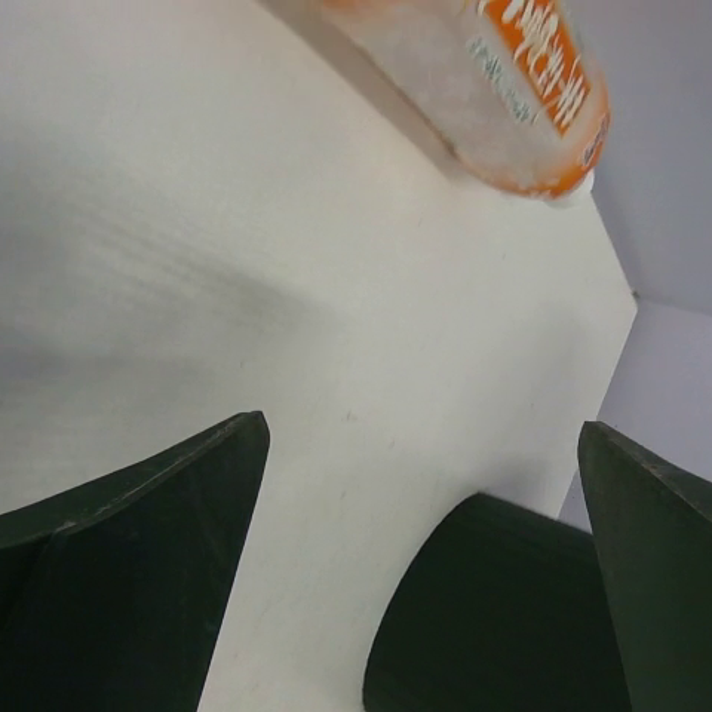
In pixel coordinates with the origin at the top-left and y increasing downward, which has the larger y value: the black ribbed cylinder at (496, 623) or the bottle at (499, 73)? the black ribbed cylinder
Relative to the black ribbed cylinder at (496, 623), does the bottle at (499, 73) belong to the foreground or the background of the shot? the foreground
